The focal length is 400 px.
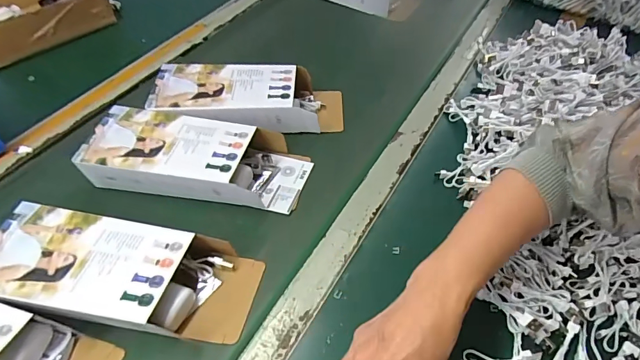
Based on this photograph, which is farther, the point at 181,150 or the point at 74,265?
the point at 181,150

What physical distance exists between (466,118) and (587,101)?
15.2 cm

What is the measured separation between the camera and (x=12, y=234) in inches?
17.40

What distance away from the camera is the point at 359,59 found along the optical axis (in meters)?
0.883

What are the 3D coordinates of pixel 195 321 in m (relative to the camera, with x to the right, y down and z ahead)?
(-0.121, 0.143, 0.414)

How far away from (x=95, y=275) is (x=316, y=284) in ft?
0.678

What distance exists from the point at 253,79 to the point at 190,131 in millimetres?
123

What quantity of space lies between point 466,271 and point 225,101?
0.393 metres

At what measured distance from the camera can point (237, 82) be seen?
587mm

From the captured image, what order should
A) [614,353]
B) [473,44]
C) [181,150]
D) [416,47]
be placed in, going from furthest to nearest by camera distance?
[416,47], [473,44], [181,150], [614,353]

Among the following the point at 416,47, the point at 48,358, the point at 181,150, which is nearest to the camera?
the point at 48,358

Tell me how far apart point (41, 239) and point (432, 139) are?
0.458 meters

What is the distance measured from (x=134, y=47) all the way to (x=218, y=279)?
600 millimetres

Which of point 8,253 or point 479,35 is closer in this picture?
point 8,253

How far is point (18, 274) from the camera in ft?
1.354

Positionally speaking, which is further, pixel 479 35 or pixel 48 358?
pixel 479 35

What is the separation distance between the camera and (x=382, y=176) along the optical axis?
514mm

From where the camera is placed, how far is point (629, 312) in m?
0.358

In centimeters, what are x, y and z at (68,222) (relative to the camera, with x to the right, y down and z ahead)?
(-25.0, 4.5, 44.6)

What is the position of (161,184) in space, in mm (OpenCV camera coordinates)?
(-183, 7, 507)

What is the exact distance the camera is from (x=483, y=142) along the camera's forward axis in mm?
518

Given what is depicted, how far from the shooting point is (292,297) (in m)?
0.421

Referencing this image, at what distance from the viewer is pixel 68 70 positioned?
2.575 ft
